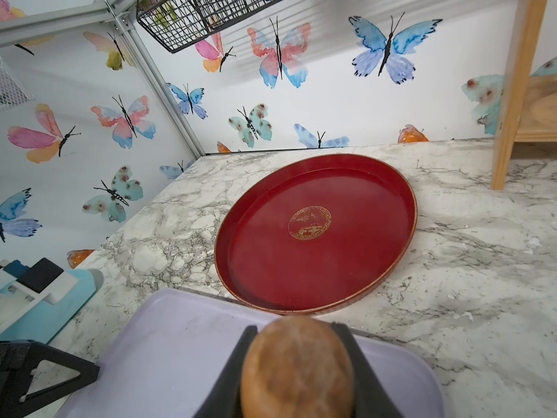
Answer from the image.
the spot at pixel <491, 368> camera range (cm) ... 17.8
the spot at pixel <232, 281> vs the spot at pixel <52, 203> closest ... spot at pixel <232, 281>
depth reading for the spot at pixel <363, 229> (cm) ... 31.9
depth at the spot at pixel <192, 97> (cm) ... 69.6
